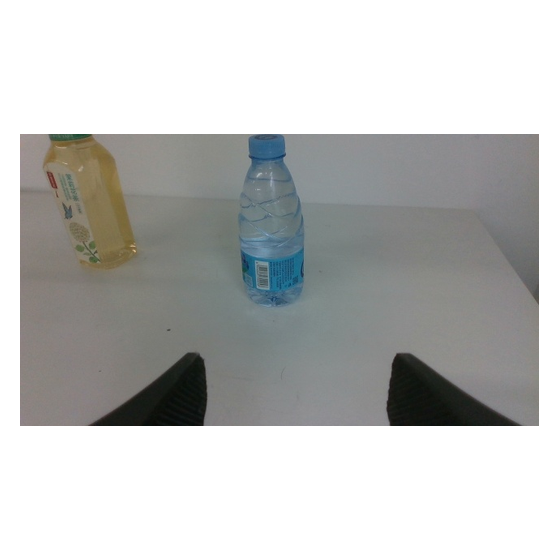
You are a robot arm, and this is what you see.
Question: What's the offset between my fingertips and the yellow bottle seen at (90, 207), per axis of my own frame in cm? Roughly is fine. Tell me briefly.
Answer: Shift 22cm left, 0cm up and 32cm forward.

